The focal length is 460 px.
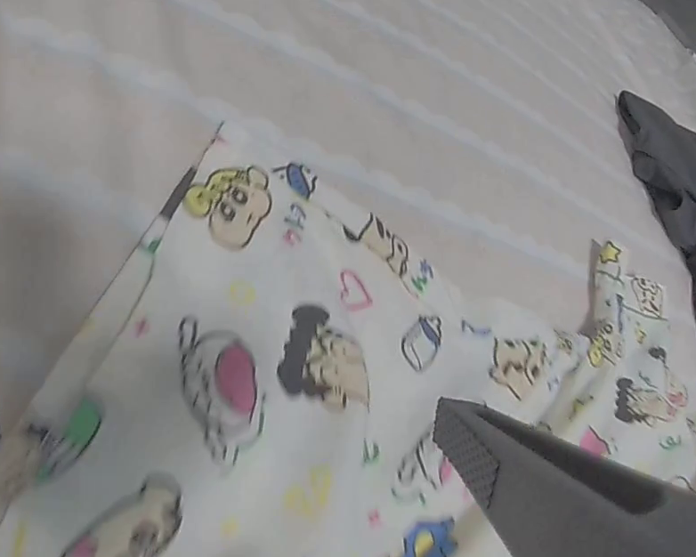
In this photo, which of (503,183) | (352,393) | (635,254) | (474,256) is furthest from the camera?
(635,254)

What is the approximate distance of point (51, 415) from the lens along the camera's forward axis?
0.148 m

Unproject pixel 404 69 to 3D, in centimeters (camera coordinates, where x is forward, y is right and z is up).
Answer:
(34.5, 5.0, 16.0)

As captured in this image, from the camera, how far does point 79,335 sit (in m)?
0.165

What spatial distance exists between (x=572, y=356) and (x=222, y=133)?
0.994 ft

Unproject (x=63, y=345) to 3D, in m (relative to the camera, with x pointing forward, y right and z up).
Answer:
(0.160, -0.109, -0.031)

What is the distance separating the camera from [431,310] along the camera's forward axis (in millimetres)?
278

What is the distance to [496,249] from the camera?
34.0 cm

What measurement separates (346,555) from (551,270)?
0.889ft

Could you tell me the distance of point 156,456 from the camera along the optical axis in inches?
6.67

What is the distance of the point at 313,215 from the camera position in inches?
9.70

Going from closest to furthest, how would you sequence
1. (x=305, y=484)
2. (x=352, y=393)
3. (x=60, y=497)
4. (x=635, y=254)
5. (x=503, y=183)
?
(x=60, y=497), (x=305, y=484), (x=352, y=393), (x=503, y=183), (x=635, y=254)

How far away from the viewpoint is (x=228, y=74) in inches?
9.62

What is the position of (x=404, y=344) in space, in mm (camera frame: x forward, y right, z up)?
(259, 31, -36)

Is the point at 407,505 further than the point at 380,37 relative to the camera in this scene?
No

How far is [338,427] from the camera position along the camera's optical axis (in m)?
0.213

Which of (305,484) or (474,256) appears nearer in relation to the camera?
(305,484)

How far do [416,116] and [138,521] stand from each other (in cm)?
30.5

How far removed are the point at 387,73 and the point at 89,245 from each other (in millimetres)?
253

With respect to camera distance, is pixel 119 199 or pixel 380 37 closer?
pixel 119 199

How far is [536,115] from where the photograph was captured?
1.494ft

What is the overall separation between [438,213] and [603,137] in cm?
37.9

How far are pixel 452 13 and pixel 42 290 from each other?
0.449 meters
